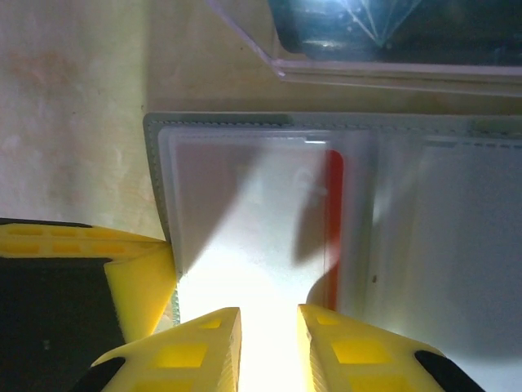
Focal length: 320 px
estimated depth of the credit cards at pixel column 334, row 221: 3 in
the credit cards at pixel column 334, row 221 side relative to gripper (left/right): right
